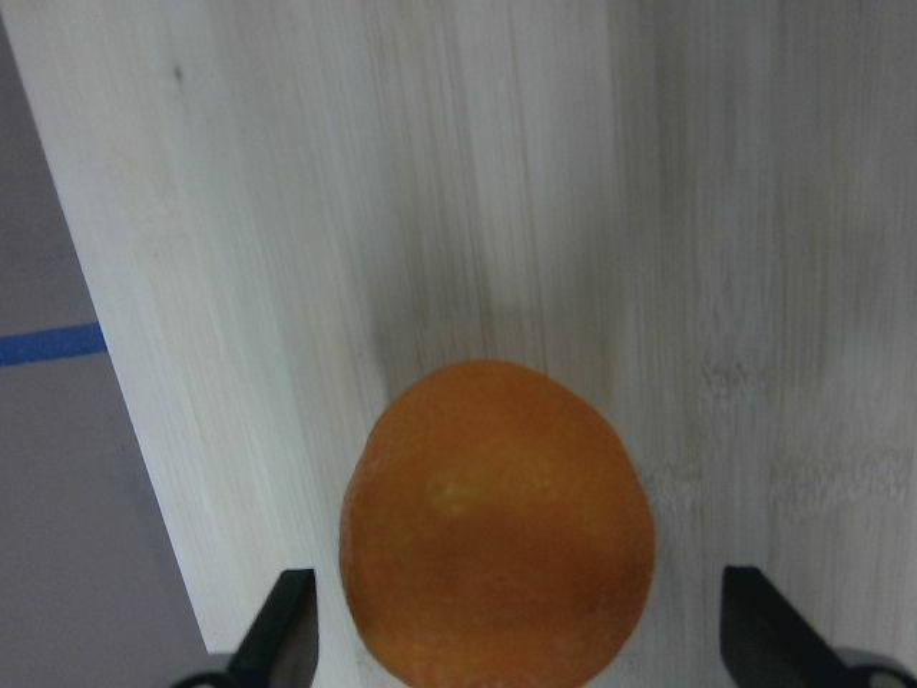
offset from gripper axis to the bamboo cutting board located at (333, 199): Left: 5 centimetres; up: 9 centimetres.
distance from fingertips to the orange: 4 centimetres.
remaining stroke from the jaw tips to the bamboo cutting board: 3 centimetres.
